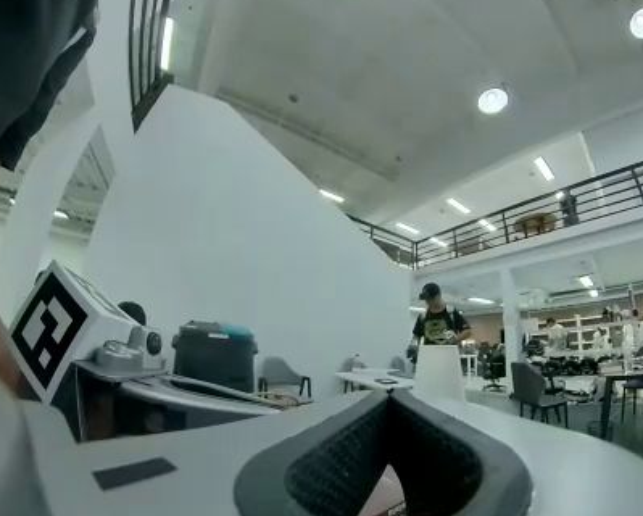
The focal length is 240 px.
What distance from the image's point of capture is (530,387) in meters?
1.442

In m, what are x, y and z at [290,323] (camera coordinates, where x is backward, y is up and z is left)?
(-2.605, -0.687, 0.339)

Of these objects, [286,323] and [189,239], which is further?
[286,323]

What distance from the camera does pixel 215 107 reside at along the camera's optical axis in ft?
8.913

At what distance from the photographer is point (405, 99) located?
4499mm

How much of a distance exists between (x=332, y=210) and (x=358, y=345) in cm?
178.6

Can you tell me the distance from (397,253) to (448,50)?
14.973 ft

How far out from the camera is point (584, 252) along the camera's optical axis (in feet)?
7.747

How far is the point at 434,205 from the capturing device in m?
6.941

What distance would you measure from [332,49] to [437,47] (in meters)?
1.923

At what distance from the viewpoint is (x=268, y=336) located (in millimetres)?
2455

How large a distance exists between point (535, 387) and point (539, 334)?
3.015 meters

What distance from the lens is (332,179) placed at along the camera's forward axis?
747.0 centimetres

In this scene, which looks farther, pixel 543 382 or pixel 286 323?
pixel 286 323

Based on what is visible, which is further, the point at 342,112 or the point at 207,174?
the point at 342,112

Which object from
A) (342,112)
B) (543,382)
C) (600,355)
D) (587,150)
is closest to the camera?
(543,382)

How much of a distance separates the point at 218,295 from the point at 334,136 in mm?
5141

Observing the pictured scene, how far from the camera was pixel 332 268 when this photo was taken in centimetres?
303.1

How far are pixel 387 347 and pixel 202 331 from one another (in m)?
2.438

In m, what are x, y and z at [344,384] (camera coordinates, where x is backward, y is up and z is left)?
(-2.692, -1.495, -0.213)

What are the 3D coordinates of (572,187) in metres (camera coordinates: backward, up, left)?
(-2.713, 1.335, -4.188)

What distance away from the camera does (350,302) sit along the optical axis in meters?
3.045

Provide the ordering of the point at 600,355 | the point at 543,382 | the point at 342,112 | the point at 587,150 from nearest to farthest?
the point at 543,382
the point at 600,355
the point at 587,150
the point at 342,112
